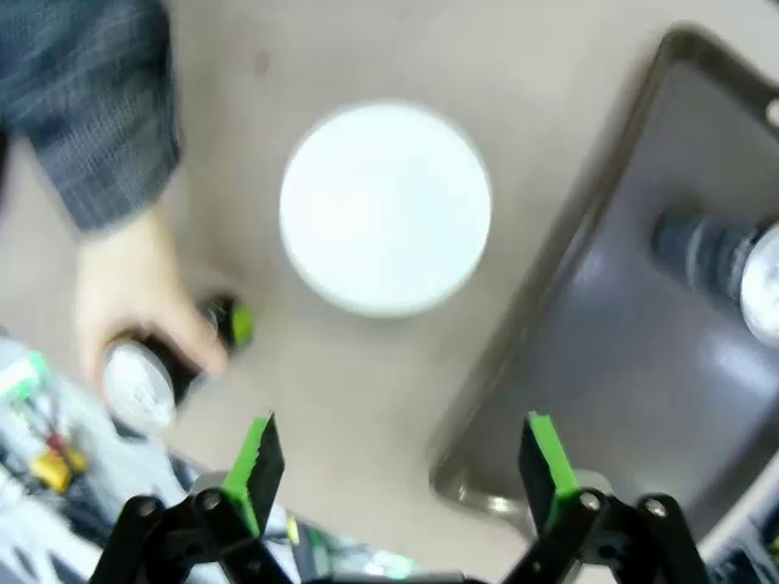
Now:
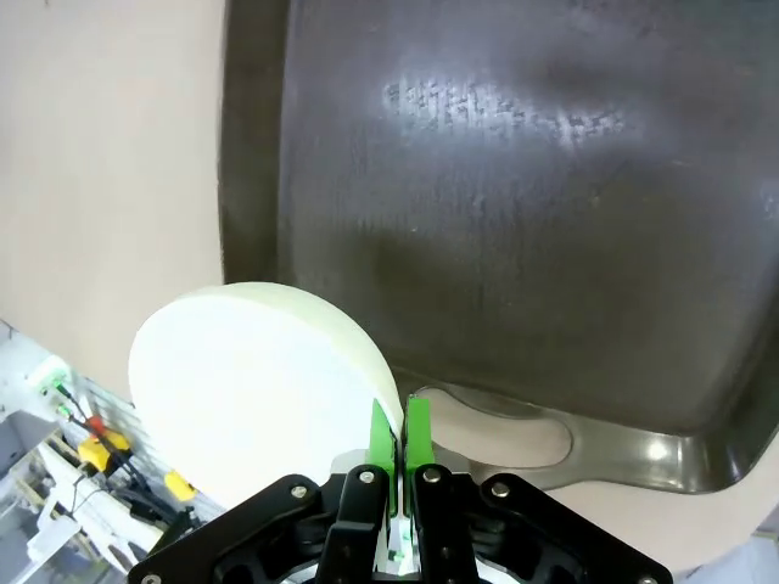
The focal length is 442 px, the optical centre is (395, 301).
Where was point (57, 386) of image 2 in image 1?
[24, 397]
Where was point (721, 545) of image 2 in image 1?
out of view
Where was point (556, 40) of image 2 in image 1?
[688, 351]
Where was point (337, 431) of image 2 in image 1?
hidden
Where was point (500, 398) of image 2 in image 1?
hidden
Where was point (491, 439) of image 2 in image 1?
hidden
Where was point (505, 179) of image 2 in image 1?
[634, 411]
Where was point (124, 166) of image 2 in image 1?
[343, 301]
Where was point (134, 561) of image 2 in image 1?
[46, 568]
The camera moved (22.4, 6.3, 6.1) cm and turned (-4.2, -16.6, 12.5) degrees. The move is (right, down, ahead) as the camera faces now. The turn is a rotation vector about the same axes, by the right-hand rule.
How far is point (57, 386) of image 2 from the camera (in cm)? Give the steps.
Same point in image 1: (24, 397)
Lens distortion: too large to triangulate
Estimated depth ≈ 62.7 cm
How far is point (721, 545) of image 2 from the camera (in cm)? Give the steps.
Same point in image 1: out of view, so can't triangulate
Estimated depth ≈ 21.7 cm
